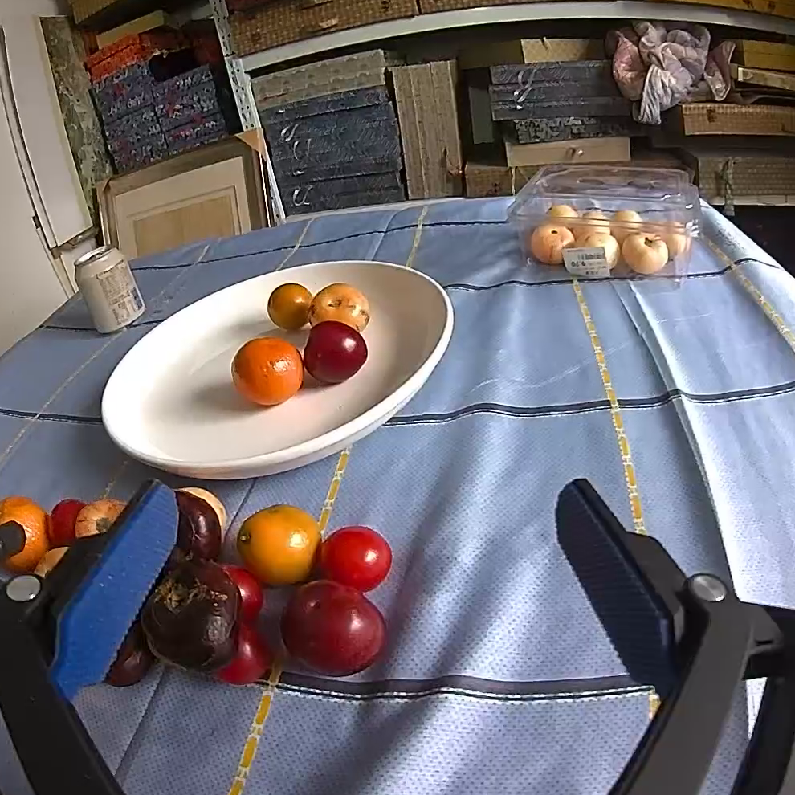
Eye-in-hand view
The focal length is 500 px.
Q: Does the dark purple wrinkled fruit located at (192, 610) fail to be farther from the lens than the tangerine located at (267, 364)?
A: yes
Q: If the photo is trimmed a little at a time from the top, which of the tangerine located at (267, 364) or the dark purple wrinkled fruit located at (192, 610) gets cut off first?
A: the tangerine
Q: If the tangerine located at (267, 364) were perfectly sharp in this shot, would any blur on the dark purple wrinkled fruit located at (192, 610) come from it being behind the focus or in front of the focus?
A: in front of the focus
